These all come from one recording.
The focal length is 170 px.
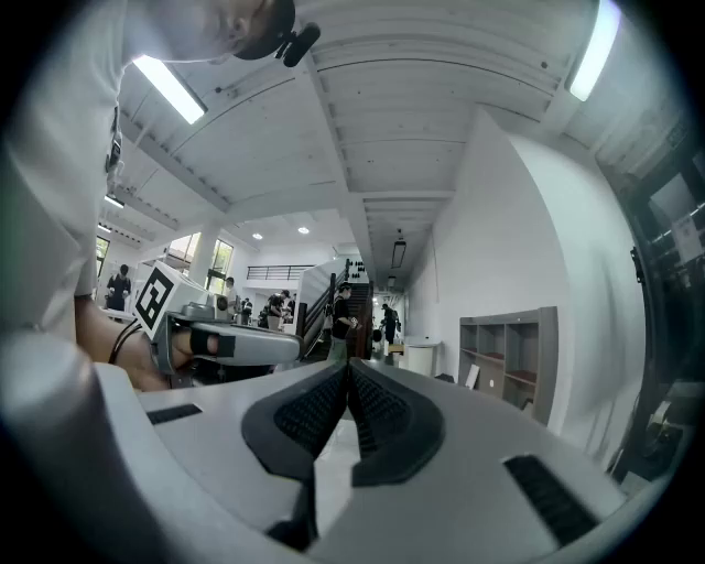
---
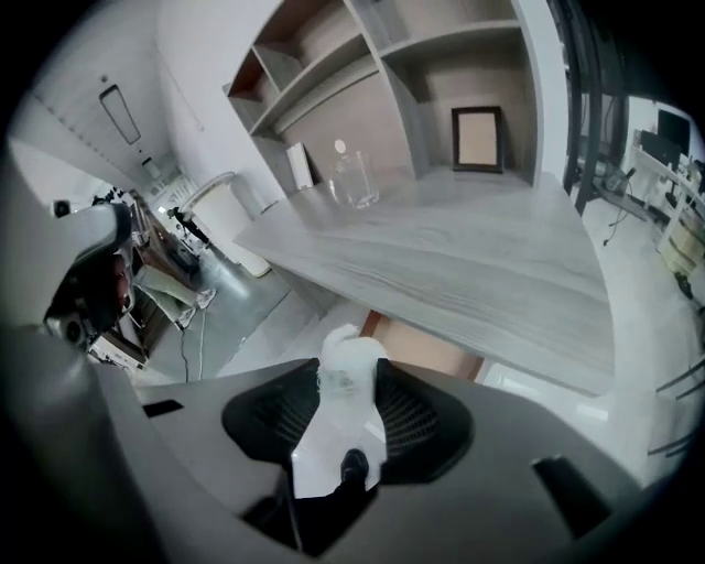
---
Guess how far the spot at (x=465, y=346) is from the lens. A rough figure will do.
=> 0.1 m
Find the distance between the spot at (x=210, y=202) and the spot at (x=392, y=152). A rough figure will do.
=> 1.1 m
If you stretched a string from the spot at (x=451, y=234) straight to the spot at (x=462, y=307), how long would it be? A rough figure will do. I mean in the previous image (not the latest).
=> 0.9 m
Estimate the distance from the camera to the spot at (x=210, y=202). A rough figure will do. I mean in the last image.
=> 0.8 m
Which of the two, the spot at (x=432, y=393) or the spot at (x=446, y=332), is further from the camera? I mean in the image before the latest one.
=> The spot at (x=446, y=332)
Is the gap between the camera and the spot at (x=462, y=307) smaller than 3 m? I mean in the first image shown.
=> Yes
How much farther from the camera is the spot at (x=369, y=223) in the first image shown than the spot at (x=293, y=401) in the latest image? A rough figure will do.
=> 2.8 m
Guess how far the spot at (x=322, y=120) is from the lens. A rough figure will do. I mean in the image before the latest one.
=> 1.1 m
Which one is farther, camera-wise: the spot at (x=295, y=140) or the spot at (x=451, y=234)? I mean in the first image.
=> The spot at (x=451, y=234)
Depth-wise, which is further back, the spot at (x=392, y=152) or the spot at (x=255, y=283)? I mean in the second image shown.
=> The spot at (x=255, y=283)
